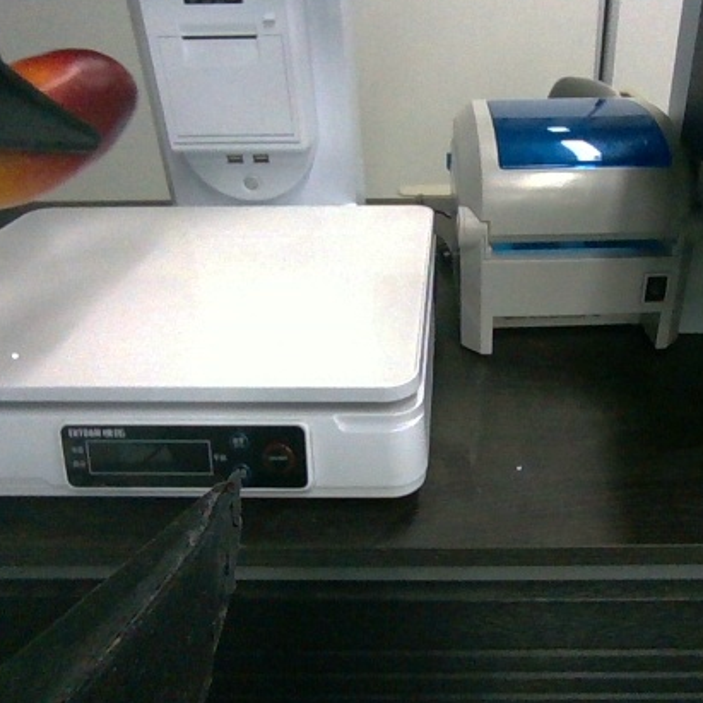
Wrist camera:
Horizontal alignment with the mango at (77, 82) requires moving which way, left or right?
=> left
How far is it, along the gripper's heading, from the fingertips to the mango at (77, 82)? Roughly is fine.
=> 11 in
